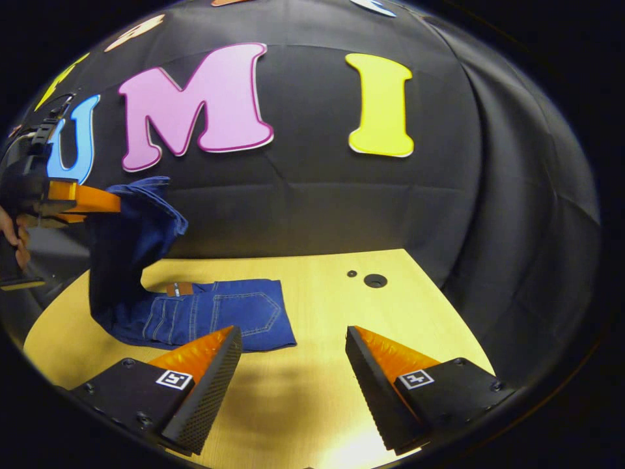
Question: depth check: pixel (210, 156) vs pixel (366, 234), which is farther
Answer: pixel (366, 234)

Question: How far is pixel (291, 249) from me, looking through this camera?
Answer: 0.534 meters

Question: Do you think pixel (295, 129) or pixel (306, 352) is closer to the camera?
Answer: pixel (306, 352)

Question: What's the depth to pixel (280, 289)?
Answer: 0.392 meters

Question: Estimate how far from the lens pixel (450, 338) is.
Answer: 0.275 meters

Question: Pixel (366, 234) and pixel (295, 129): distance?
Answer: 0.327 meters

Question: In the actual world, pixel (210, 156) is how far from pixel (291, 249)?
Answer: 0.323 meters

